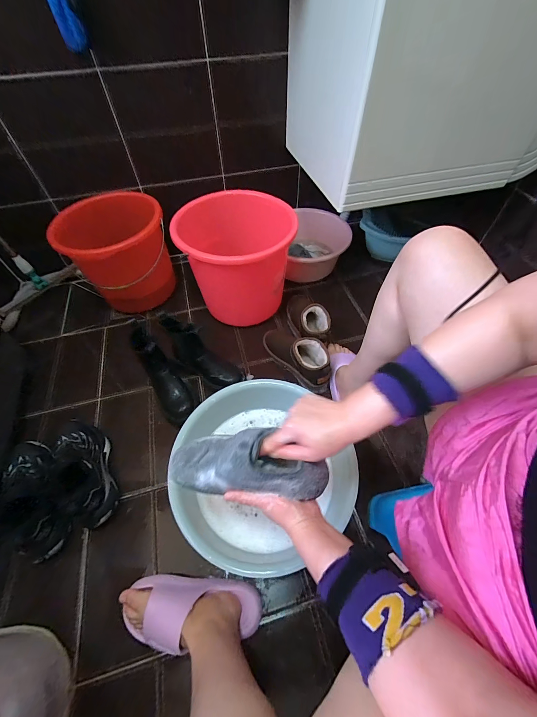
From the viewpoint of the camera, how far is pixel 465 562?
0.31 meters

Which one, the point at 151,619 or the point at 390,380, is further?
the point at 151,619

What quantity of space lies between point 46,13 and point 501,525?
152.6cm

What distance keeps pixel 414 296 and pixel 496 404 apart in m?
0.20

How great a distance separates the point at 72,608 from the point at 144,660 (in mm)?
187

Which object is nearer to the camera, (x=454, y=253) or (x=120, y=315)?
(x=454, y=253)

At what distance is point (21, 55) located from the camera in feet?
2.99

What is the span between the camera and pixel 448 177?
778 mm

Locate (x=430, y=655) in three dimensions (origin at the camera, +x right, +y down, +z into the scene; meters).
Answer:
(0.141, 0.258, 0.248)

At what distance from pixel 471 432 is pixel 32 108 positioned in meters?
1.44

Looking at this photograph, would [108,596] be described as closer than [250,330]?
Yes

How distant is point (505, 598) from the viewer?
0.27 metres

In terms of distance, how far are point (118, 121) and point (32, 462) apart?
3.586ft

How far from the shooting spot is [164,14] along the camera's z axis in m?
0.87

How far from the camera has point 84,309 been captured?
3.779ft

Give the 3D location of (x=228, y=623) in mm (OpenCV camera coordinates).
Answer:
(-69, 457, 493)

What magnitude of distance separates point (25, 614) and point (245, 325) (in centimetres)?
86.4

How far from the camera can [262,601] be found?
1.895 feet

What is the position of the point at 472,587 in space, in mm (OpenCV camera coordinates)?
(214, 240, 298)

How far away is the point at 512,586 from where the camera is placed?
0.26 metres

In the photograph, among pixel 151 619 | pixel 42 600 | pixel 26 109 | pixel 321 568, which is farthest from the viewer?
pixel 26 109

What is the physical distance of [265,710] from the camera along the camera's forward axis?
0.33m

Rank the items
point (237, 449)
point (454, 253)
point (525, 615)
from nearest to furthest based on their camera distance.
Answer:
point (525, 615) < point (237, 449) < point (454, 253)
